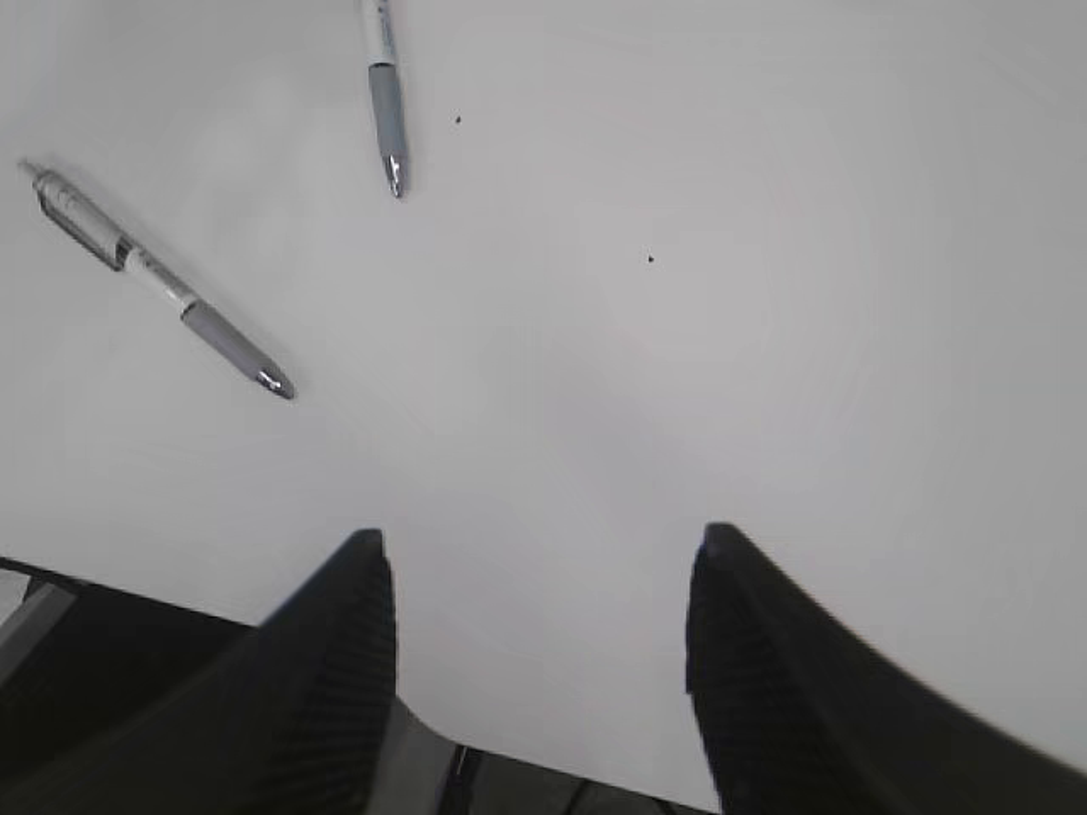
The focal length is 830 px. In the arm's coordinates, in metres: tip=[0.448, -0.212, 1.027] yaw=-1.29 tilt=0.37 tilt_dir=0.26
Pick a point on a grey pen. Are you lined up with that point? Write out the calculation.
Grey pen: at (65, 204)
Going straight down, the gripper lands at: (523, 404)
Gap right in the picture: about -0.193 m
Gap up in the picture: about 0.084 m
Picture right, in the arm's axes = (cos(yaw), sin(yaw)) = (cos(-1.29), sin(-1.29)) = (0.277, -0.961)
Picture up, in the arm's axes = (-sin(yaw), cos(yaw)) = (0.961, 0.277)
Move = gap right * picture right + gap up * picture up = -0.193 * (0.277, -0.961) + 0.084 * (0.961, 0.277) = (0.027, 0.209) m
Goal = tip + move = (0.448, -0.212) + (0.027, 0.209) = (0.475, -0.003) m
Distance to move = sqrt(0.027^2 + 0.209^2) = 0.211 m
Lined up (within 0.02 m)? 0.211 >= 0.02, so no
